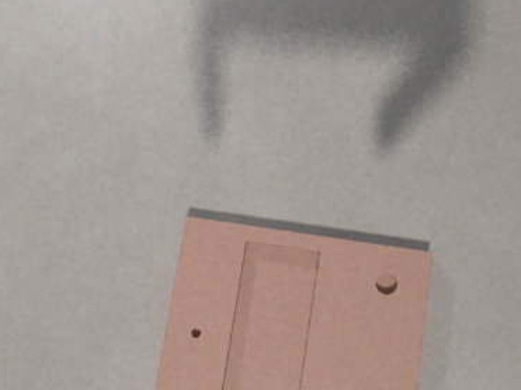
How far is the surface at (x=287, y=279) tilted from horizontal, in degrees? 0 deg
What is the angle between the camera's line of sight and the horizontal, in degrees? 77 deg
